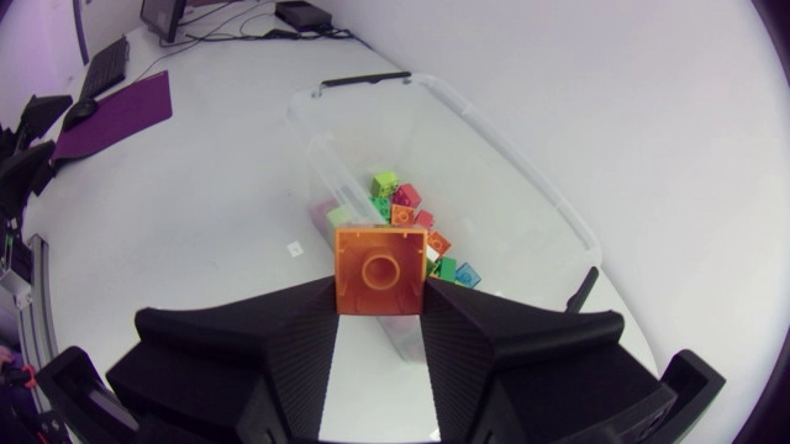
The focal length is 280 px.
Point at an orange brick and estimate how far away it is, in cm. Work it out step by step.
Pixel: (379, 262)
Opposite edges: (335, 271), (425, 271)
Apparent size = 425 - 335 = 90 px
Real size ~ 3.1 cm
Depth = focal length * real size / apparent size = 280 * 3.1 / 90 = 9.6 cm
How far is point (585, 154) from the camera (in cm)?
42.0
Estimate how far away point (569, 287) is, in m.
0.192
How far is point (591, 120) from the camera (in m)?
0.383
